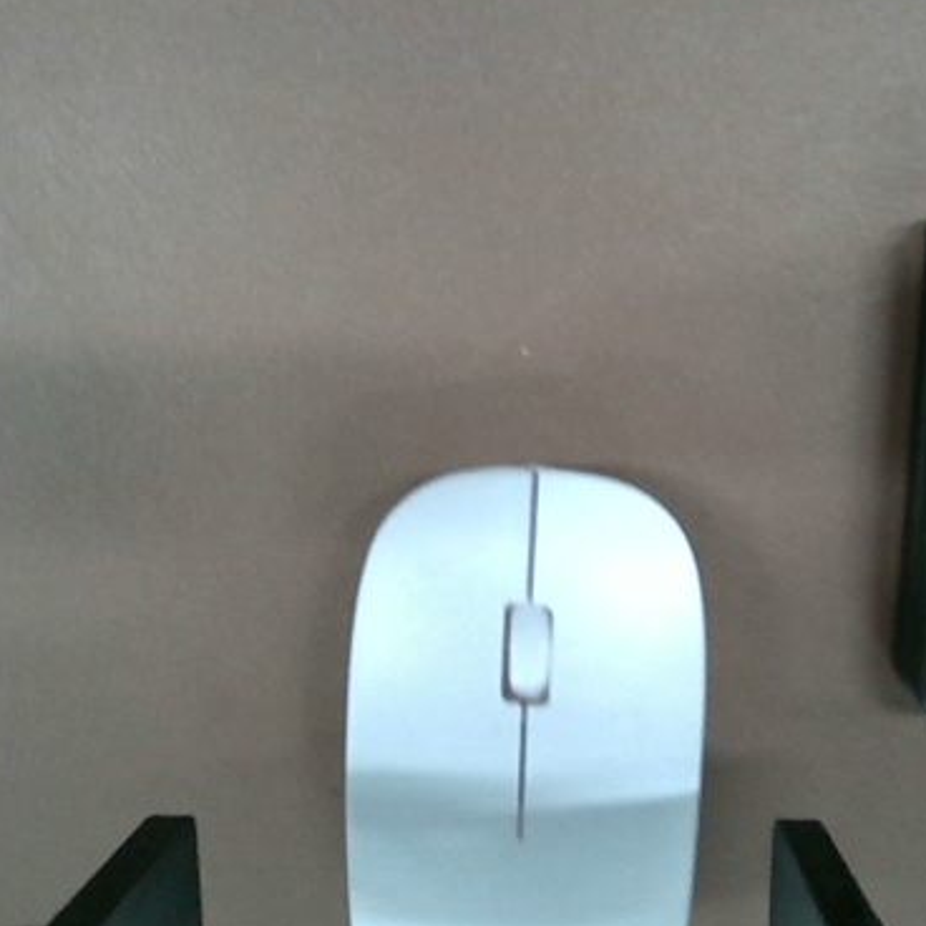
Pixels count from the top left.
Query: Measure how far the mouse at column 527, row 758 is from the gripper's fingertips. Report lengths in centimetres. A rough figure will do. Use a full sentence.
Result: From the fingertips, the distance to the mouse at column 527, row 758 comes to 3 centimetres.
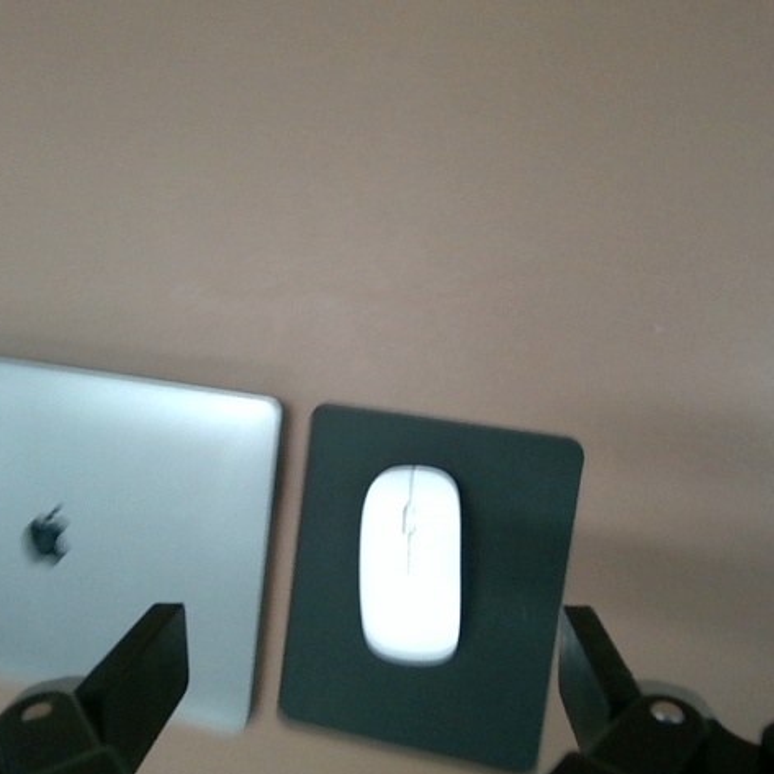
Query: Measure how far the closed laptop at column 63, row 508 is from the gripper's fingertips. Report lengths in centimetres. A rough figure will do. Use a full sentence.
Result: From the fingertips, the distance to the closed laptop at column 63, row 508 comes to 32 centimetres.
